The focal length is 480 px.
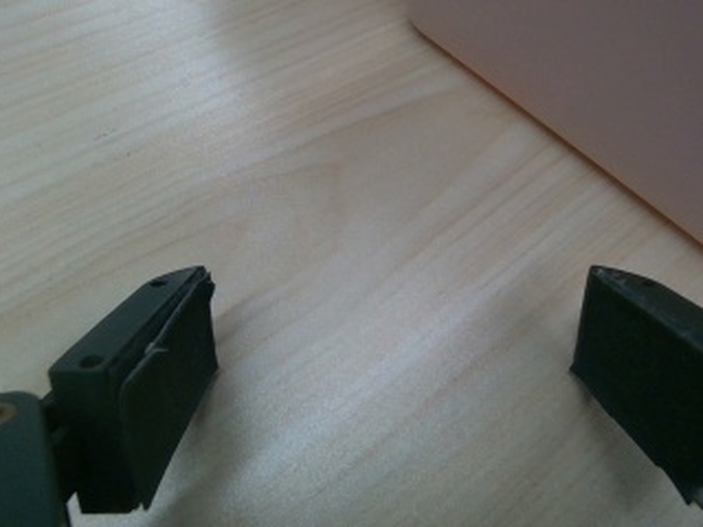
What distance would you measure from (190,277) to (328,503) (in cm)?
5.1

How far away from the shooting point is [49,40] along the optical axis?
15.4cm

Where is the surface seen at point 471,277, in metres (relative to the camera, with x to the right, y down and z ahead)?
(0.029, 0.003, 0.117)

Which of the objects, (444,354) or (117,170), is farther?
(117,170)

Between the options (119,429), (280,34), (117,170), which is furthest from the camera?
(280,34)

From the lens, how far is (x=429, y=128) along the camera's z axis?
0.14 metres

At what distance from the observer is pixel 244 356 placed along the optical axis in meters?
0.11

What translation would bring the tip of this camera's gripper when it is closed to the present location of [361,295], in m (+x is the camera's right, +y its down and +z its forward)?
(-0.007, 0.000, 0.000)

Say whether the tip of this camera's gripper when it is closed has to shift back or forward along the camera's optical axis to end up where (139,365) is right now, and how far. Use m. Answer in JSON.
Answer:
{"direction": "back", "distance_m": 0.048}

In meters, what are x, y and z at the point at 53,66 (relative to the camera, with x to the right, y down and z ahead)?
(-0.094, -0.062, 0.148)

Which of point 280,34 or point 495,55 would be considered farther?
point 280,34

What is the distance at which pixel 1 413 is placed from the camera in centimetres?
6.1

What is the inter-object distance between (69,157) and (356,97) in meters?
0.08

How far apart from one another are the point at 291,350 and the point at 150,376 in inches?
1.65

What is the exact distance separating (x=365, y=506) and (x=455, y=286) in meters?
0.05

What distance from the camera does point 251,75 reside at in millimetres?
148

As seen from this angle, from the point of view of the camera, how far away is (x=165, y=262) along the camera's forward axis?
0.12 m

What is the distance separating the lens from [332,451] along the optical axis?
0.319 feet

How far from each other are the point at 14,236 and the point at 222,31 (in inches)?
3.57

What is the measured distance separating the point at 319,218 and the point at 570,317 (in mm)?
66

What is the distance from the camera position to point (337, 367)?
0.10 m

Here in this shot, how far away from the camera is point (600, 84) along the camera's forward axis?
0.374ft

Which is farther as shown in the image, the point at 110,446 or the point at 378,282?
the point at 378,282

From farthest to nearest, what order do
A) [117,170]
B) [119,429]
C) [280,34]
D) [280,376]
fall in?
[280,34] > [117,170] > [280,376] > [119,429]

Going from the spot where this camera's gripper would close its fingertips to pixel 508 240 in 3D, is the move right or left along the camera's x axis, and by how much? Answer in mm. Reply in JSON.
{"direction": "right", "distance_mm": 31}

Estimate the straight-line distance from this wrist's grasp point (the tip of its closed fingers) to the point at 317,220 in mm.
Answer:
28

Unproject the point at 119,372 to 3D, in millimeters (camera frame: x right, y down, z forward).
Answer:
(-30, 14, 62)
